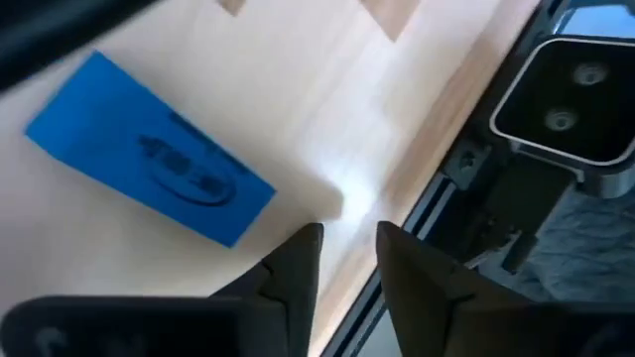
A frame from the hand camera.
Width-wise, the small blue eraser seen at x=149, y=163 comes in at 1.8 centimeters.
